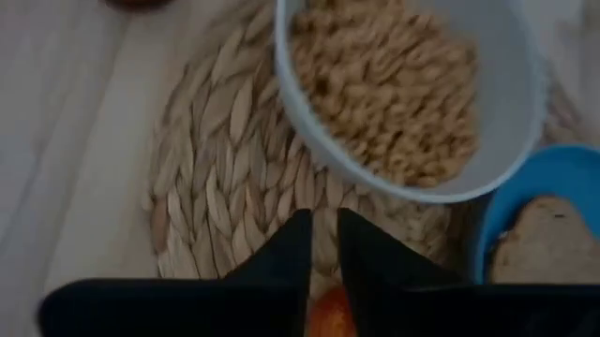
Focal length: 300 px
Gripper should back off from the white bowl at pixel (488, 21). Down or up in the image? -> down
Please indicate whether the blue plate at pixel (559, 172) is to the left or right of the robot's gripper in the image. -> right
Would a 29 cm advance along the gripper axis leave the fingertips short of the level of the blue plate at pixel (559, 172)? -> no
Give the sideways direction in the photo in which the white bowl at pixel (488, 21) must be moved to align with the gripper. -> left
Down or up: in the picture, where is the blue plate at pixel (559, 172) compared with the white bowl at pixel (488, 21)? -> down
